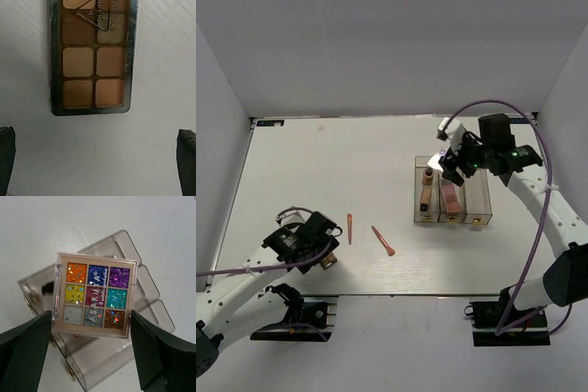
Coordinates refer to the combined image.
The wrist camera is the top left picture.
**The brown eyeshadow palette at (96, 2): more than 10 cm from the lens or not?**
Yes

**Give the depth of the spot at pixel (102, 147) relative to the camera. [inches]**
~9.4 in

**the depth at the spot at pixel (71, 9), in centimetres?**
~19.4 cm

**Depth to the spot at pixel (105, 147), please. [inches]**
~9.5 in

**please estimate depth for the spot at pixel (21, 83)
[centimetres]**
~21.1 cm

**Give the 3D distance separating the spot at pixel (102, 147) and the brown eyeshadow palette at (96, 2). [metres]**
~0.101 m

